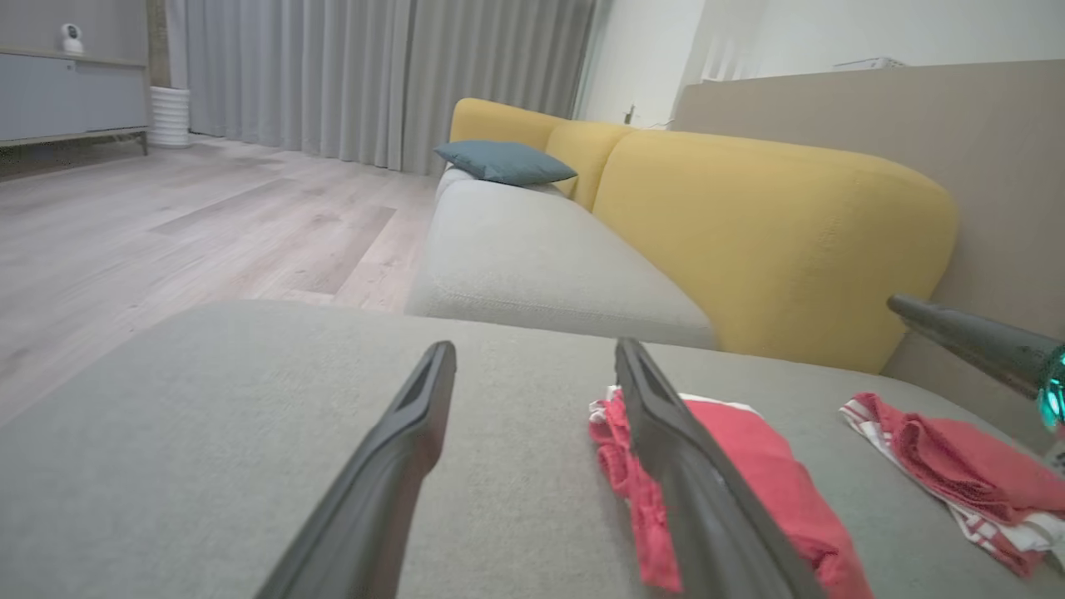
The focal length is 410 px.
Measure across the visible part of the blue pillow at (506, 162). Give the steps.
Actual size ≈ 66.4 cm
Endpoints: (435, 148), (577, 176)
Size in the image = √((577 - 435)² + (176 - 148)²) = 145 px
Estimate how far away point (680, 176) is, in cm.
105.8
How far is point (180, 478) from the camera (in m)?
0.227
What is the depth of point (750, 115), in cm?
130.7
